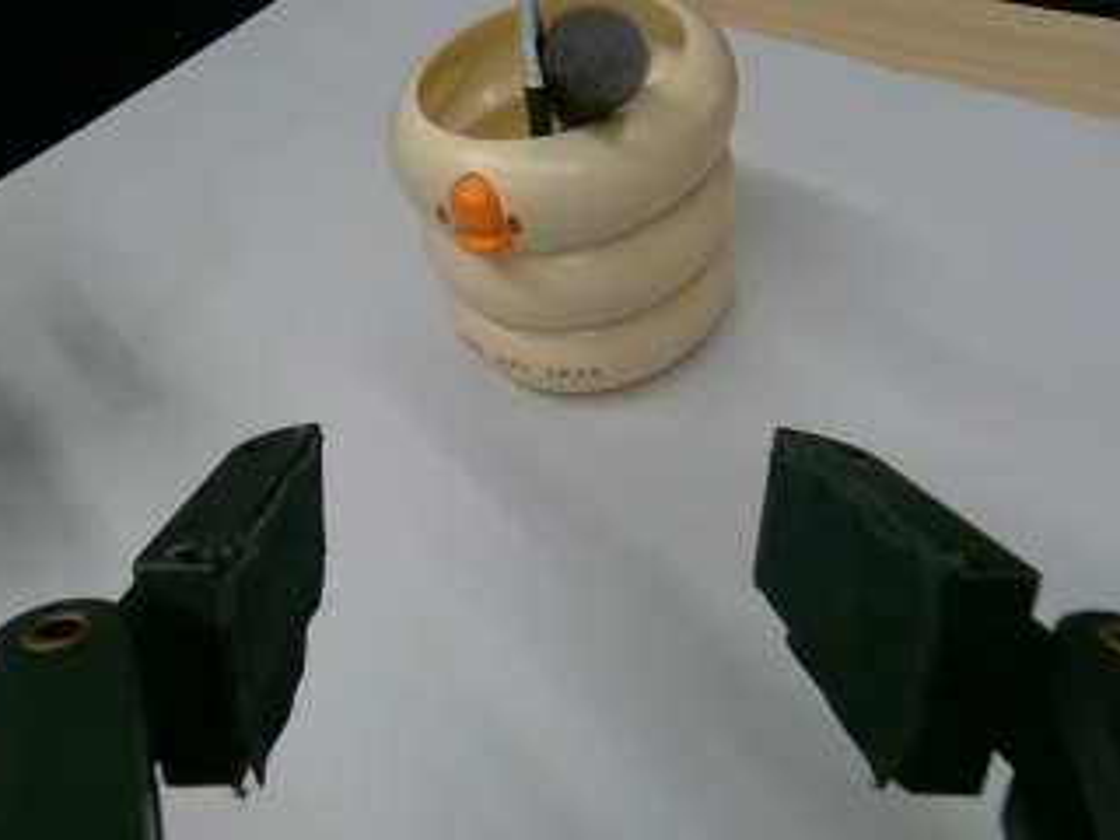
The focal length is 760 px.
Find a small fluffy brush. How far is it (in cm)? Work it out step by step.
Location: (596, 50)
Edges: (543, 76), (648, 50)
Size in pixels = sqrt((648 - 543)^2 + (76 - 50)^2) = 108 px
True size: about 2.4 cm
Depth = focal length * true size / size in pixels = 760 * 2.4 / 108 = 16.9 cm
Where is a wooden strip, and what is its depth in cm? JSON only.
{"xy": [1111, 68], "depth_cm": 32.8}
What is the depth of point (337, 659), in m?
0.23
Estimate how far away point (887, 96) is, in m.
0.32
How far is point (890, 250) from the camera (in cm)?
27.1
